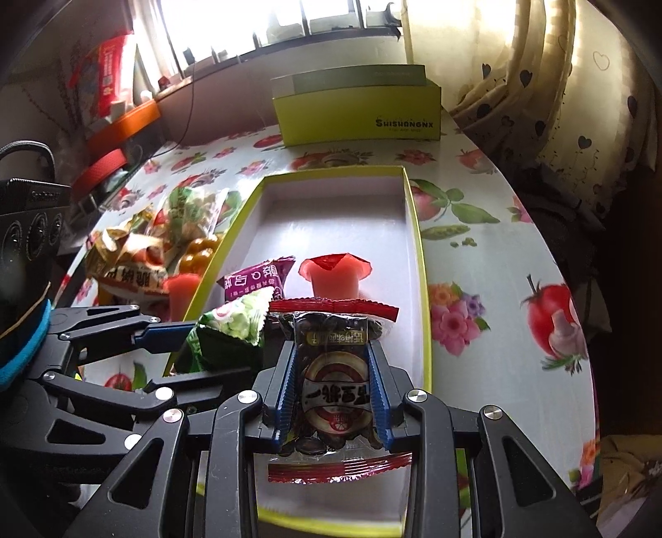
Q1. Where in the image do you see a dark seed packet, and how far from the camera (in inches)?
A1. <333, 373>, 4.2 inches

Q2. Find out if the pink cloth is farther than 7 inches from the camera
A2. I can't answer that: there isn't a pink cloth in the photo.

